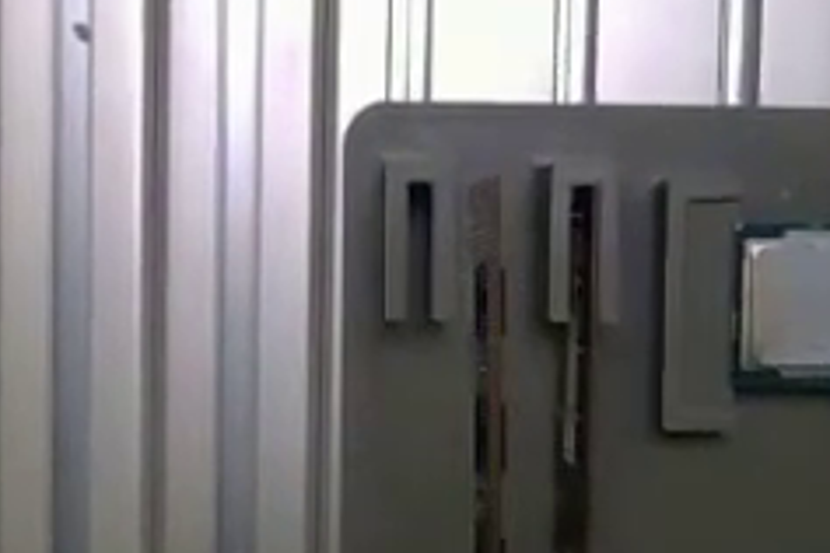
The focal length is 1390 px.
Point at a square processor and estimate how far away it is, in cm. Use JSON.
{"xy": [810, 281], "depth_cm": 31.2}
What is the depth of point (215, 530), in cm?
32.8
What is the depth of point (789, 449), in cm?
32.6
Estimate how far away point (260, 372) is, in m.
0.326
